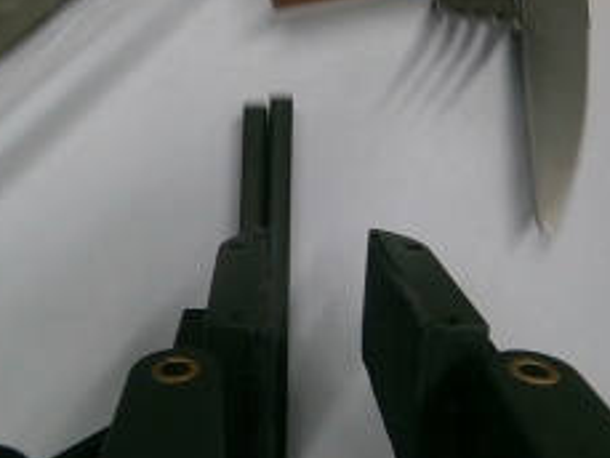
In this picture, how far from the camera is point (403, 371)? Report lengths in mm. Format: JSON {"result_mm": 81}
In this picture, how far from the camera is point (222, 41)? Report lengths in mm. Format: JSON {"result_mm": 169}
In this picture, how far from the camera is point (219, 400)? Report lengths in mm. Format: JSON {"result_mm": 64}
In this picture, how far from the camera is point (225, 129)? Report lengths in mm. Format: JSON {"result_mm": 155}
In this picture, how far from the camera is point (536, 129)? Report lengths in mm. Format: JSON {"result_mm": 152}
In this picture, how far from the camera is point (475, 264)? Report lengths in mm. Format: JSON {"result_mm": 141}
